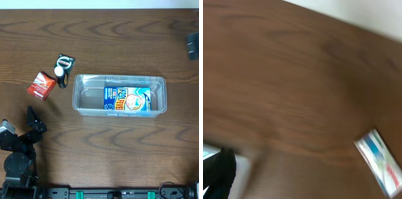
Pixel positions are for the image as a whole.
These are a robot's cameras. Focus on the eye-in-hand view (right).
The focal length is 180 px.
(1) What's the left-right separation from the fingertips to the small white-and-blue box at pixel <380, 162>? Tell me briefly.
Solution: About 120 millimeters to the right.
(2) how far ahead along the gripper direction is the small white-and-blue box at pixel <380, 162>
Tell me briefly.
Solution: That'd be 219 millimeters.
